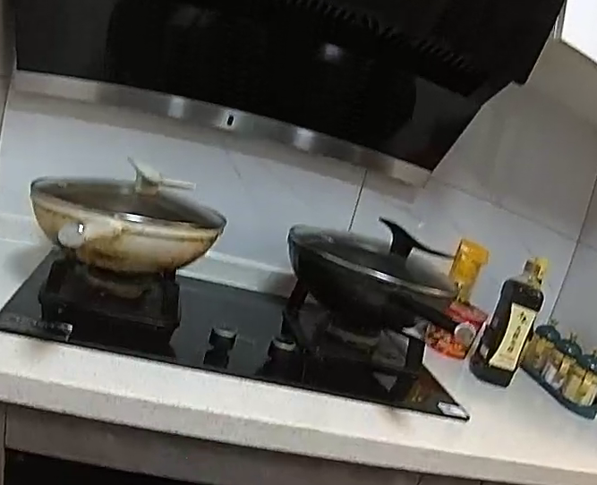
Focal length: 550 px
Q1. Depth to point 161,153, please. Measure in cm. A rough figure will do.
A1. 113 cm

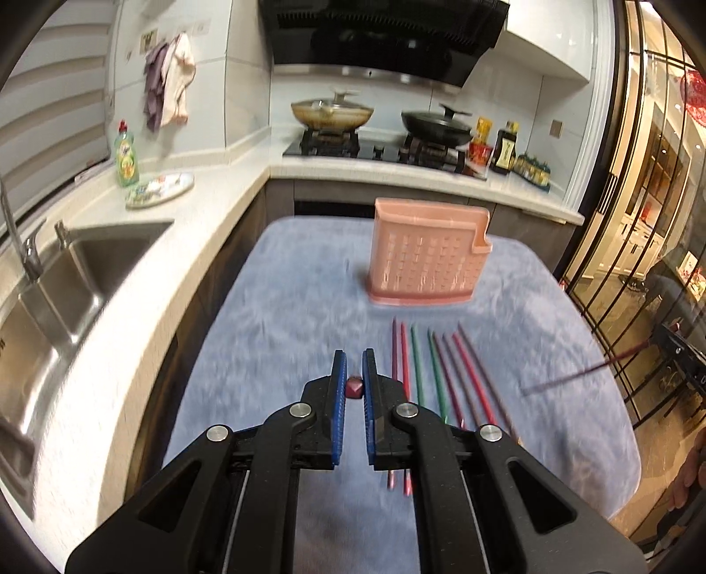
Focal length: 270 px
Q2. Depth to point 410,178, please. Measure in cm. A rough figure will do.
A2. 79 cm

